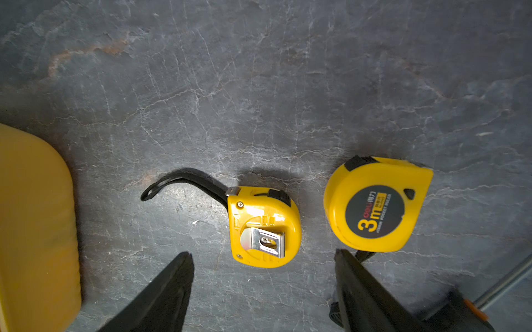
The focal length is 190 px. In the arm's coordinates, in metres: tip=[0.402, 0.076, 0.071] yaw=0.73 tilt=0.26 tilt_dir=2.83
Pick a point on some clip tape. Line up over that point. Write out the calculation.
Clip tape: pixel (263, 229)
Going straight down, the gripper lands at: (271, 223)
Gap right in the image: about -0.005 m
Gap up in the image: about -0.005 m
Image right, in the arm's axes = (cos(yaw), sin(yaw)) = (cos(0.73), sin(0.73)) = (0.745, 0.667)
Image up, in the arm's axes = (-sin(yaw), cos(yaw)) = (-0.667, 0.745)
Move = gap right * image right + gap up * image up = -0.005 * (0.745, 0.667) + (-0.005) * (-0.667, 0.745) = (0.000, -0.007) m
Goal = tip + move = (0.402, 0.076) + (0.000, -0.007) = (0.402, 0.069) m
Distance to move = sqrt(0.000^2 + (-0.007)^2) = 0.007 m
Lined up before moving (within 0.02 m)? 0.007 < 0.02, so yes
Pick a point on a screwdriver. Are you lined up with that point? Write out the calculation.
Screwdriver: pixel (460, 313)
Going straight down, the gripper lands at: (271, 223)
Gap right in the image: about 0.141 m
Gap up in the image: about -0.062 m
Image right, in the arm's axes = (cos(yaw), sin(yaw)) = (cos(0.73), sin(0.73)) = (0.745, 0.667)
Image up, in the arm's axes = (-sin(yaw), cos(yaw)) = (-0.667, 0.745)
Move = gap right * image right + gap up * image up = 0.141 * (0.745, 0.667) + (-0.062) * (-0.667, 0.745) = (0.146, 0.048) m
Goal = tip + move = (0.402, 0.076) + (0.146, 0.048) = (0.548, 0.124) m
Distance to move = sqrt(0.146^2 + 0.048^2) = 0.154 m
Lined up (within 0.02 m)? 0.154 >= 0.02, so no
